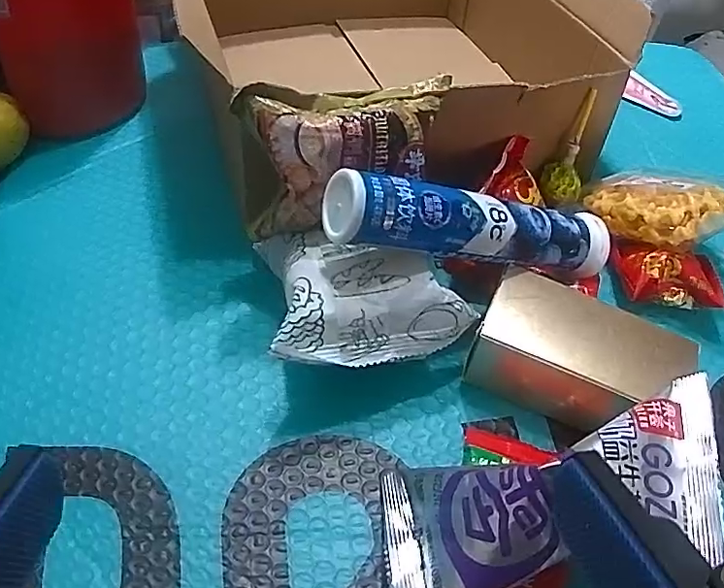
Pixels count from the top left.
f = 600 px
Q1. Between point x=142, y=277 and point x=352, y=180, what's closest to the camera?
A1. Point x=352, y=180.

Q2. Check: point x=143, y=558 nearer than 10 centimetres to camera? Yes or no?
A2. No.

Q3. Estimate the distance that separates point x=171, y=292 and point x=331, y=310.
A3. 10 centimetres.

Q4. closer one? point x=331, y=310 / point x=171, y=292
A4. Point x=331, y=310.

